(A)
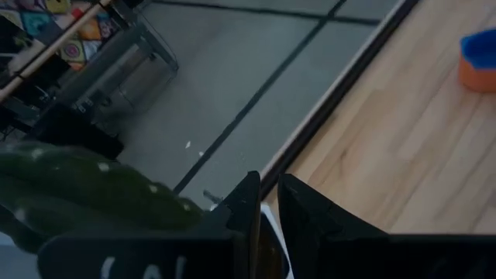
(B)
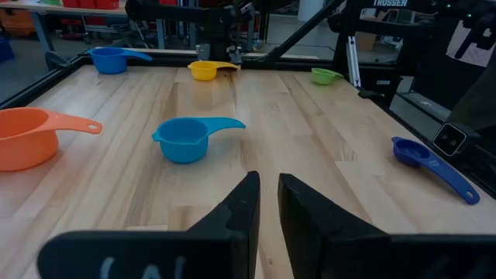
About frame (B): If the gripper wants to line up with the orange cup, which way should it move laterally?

Left.

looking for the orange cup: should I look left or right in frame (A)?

Right.

